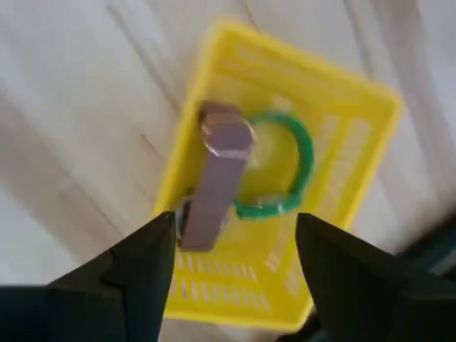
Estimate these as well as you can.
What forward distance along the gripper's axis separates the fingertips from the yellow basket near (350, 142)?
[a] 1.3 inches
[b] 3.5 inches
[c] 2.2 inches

b

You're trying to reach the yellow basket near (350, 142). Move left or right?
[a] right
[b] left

a

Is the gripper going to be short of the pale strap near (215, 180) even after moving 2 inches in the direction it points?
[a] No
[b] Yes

b

